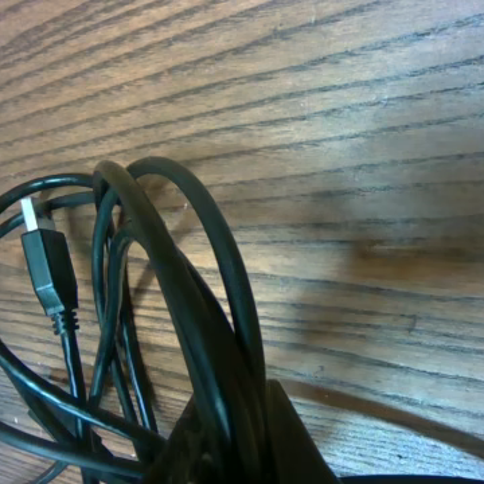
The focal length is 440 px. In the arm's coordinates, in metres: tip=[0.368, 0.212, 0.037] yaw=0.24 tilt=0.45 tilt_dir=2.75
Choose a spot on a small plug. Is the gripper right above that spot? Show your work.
Small plug: at (45, 241)
Going straight down, the gripper lands at: (307, 329)
Error right in the picture ≈ -0.088 m
Error up in the picture ≈ 0.025 m
Picture right, in the arm's axes = (cos(yaw), sin(yaw)) = (cos(0.24), sin(0.24)) = (0.971, 0.238)
Picture up, in the arm's axes = (-sin(yaw), cos(yaw)) = (-0.238, 0.971)
Move = error right * picture right + error up * picture up = -0.088 * (0.971, 0.238) + 0.025 * (-0.238, 0.971) = (-0.091, 0.003) m
New position = tip + move = (0.368, 0.212) + (-0.091, 0.003) = (0.277, 0.215) m
Length of the move = sqrt((-0.091)^2 + 0.003^2) = 0.091 m
Lined up (within 0.02 m)? 0.091 >= 0.02, so no
